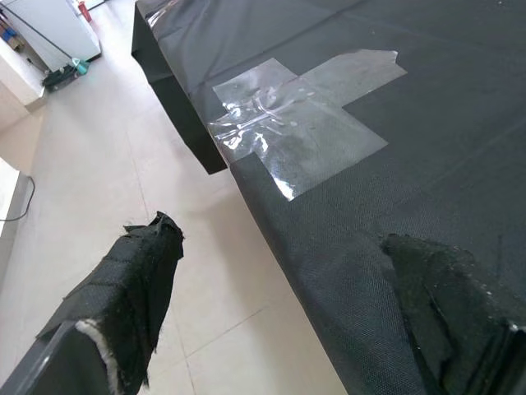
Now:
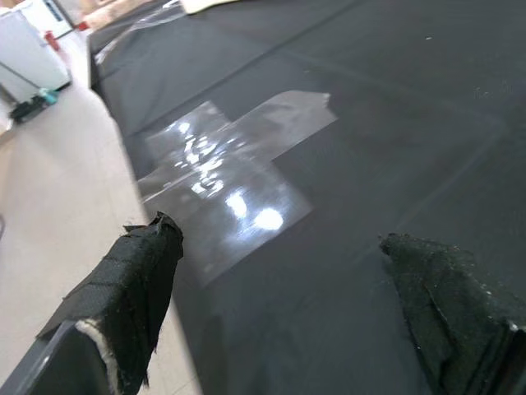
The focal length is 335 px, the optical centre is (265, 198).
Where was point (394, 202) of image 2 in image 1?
[467, 138]
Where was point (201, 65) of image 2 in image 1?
[262, 27]
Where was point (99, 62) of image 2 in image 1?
[152, 25]
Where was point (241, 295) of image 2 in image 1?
[324, 209]
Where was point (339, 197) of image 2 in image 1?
[412, 134]
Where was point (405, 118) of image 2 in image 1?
[476, 72]
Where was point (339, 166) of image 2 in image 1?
[411, 110]
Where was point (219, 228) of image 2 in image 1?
[297, 158]
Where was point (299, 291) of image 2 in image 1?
[380, 205]
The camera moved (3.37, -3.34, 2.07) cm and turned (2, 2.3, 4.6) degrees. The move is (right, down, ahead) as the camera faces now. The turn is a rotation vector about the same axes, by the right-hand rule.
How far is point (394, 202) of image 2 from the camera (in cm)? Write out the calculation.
In image 1: (467, 138)
Lens distortion: small
Without the rotation = (467, 138) rotated by (-2, -2.3, -4.6) degrees = (443, 136)
Shift in y = 136 - 202 = -66 px
Pixels from centre = 136 - 198 = -62 px
Depth = (focal length × move down - pixels from centre × move ahead) / shift = (335 × (-3.34) - (-62) × 2.07) / (-66) = (-1118.9 - (-128.34)) / (-66) = -990.56 / (-66) = 15.0 cm
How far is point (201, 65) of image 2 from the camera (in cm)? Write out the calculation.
In image 1: (262, 27)
Lens distortion: small
Without the rotation = (262, 27) rotated by (-2, -2.3, -4.6) degrees = (236, 42)
Shift in x = 236 - 201 = 35 px
Pixels from centre = 236 - 265 = -29 px
Depth = (focal length × move right - pixels from centre × move ahead) / shift = (335 × 3.37 - (-29) × 2.07) / 35 = (1128.95 - (-60.03)) / 35 = 1188.98 / 35 = 34.0 cm
